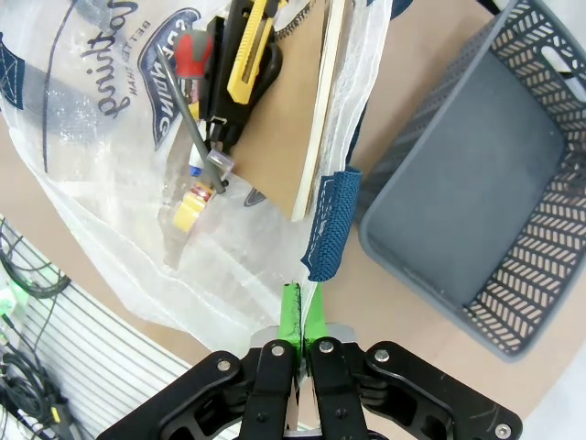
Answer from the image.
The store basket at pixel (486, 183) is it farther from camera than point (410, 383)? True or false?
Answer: true
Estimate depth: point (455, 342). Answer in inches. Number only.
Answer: 15.3
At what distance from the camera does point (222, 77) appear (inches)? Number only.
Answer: 9.5
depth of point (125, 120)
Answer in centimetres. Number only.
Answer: 33.7
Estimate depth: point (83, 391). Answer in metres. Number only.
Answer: 0.547
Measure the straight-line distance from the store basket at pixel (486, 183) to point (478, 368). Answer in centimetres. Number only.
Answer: 26.0
